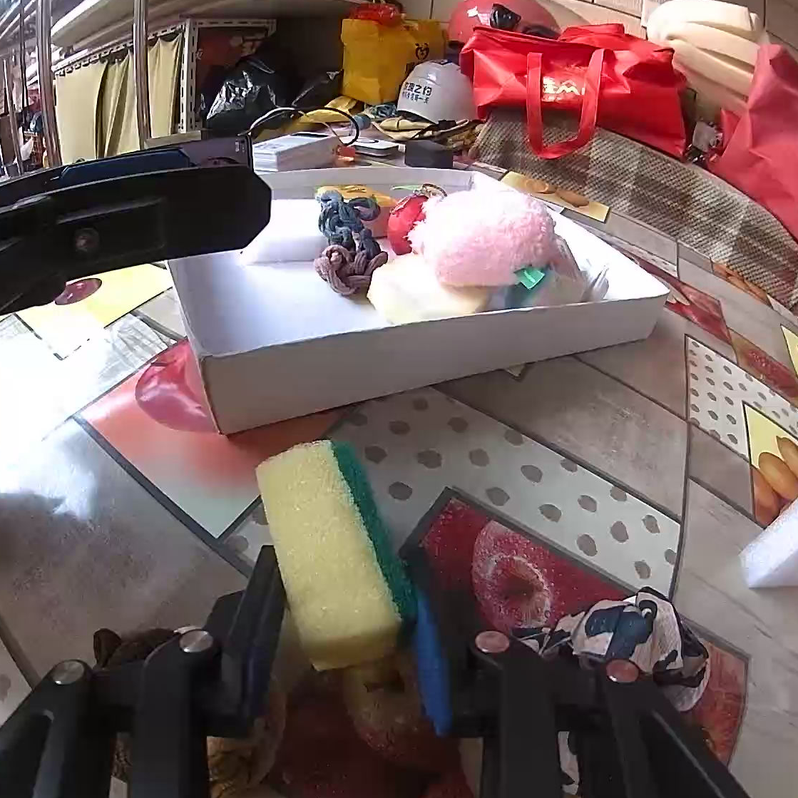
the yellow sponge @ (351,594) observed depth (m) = 0.10
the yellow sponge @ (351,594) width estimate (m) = 0.03
